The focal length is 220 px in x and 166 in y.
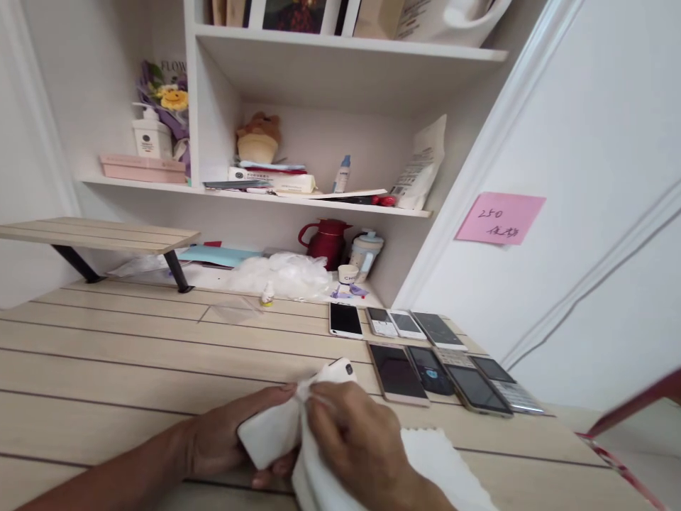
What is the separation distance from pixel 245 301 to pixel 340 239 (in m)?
0.449

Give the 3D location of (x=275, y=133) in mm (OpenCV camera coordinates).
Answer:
(-199, -508, 664)

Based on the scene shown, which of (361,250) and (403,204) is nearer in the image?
(403,204)

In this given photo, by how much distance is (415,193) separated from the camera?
1.845ft

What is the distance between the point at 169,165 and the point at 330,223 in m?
0.542

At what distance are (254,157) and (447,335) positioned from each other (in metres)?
0.811

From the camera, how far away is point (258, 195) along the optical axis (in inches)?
19.66

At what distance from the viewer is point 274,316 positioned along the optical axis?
51.3 cm

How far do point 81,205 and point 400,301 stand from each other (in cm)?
89.1

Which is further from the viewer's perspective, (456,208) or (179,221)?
(179,221)

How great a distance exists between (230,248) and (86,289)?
1.682ft

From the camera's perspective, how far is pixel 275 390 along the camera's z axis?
23.6cm

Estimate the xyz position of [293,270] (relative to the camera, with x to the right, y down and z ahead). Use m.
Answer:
(-0.146, 0.061, 0.682)

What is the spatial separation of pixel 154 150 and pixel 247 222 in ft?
1.368

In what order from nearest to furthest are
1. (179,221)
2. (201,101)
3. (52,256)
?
(201,101)
(52,256)
(179,221)

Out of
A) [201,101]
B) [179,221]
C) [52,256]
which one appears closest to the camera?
[201,101]

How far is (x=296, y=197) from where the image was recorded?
51.6 centimetres

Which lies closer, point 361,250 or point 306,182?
point 306,182

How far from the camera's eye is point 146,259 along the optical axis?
594mm

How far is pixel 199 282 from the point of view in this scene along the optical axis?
59.2 cm

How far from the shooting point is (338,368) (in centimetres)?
28.6

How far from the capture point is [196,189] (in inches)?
18.04

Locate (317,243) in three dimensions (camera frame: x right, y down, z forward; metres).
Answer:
(-0.085, -0.057, 0.837)
